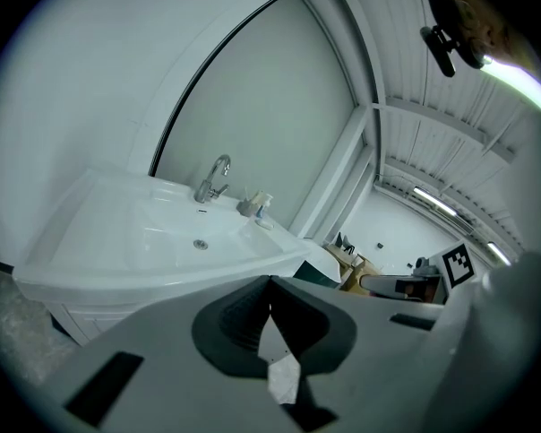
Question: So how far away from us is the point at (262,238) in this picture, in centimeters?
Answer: I'd say 72.7 cm.

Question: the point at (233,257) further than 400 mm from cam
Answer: Yep.

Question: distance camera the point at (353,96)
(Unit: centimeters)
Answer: 124.5 cm from the camera.

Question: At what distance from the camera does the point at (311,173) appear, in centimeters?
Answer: I'd estimate 148.8 cm.

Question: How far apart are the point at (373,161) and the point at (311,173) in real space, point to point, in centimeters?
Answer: ~246.7 cm

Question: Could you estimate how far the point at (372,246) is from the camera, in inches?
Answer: The point at (372,246) sits about 140.0 in away.

